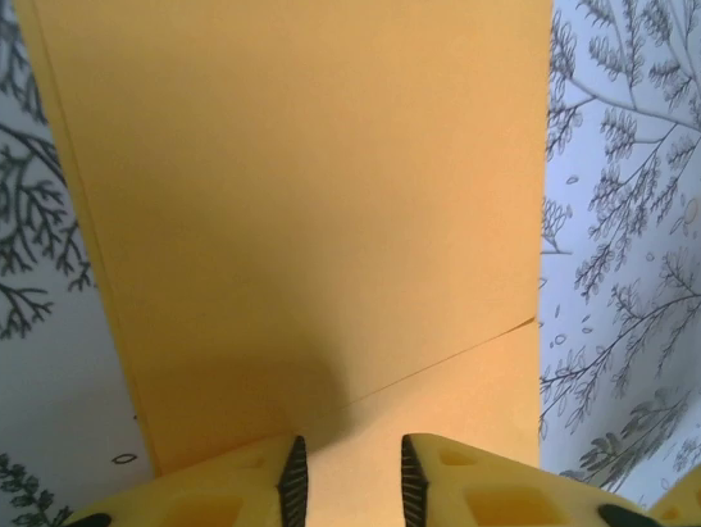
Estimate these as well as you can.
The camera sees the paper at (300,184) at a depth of 8.1 centimeters.
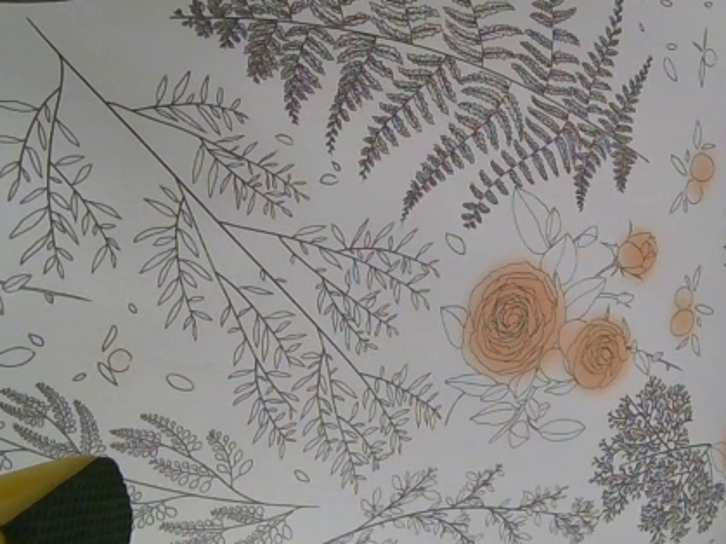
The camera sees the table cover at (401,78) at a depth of 19.7 centimeters.
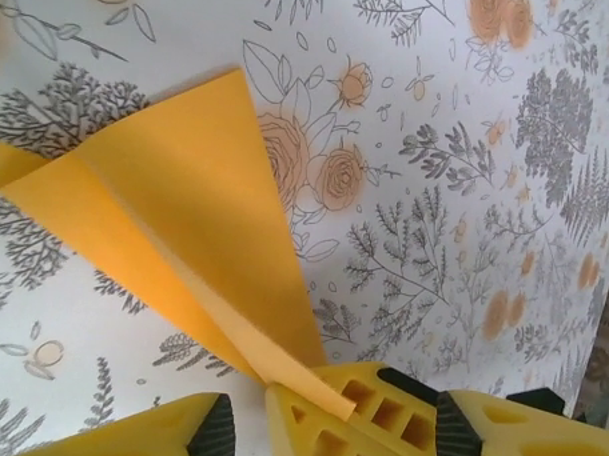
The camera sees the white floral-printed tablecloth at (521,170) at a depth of 35.4 centimeters.
